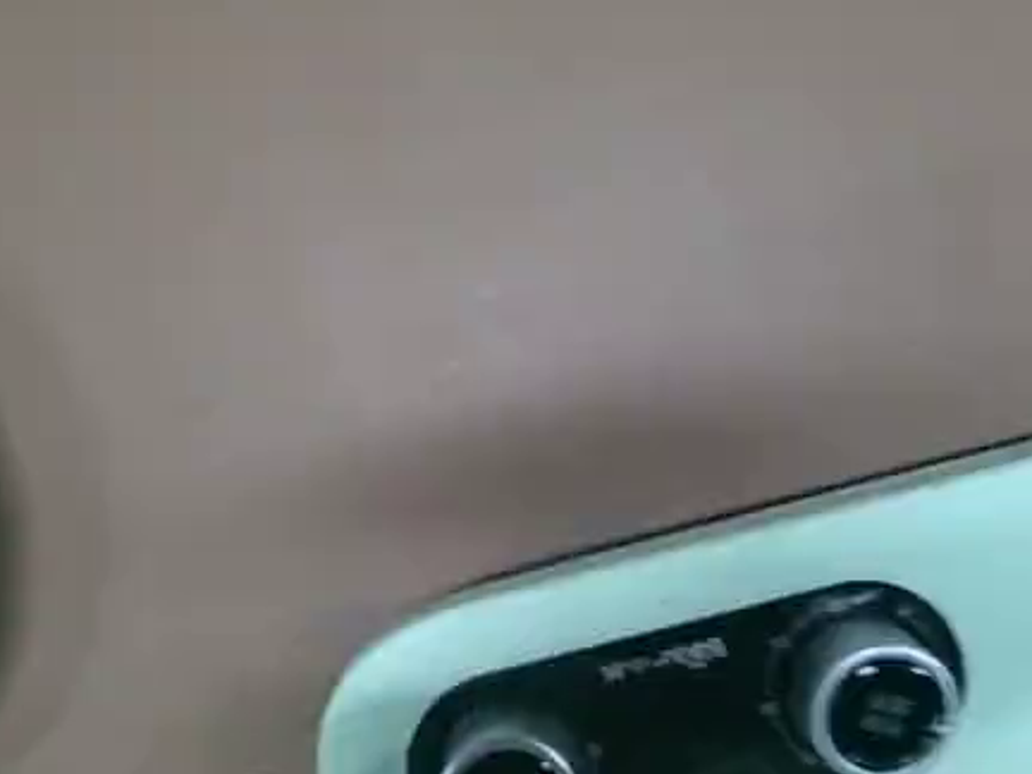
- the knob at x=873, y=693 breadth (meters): 0.036
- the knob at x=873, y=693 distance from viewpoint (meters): 0.197
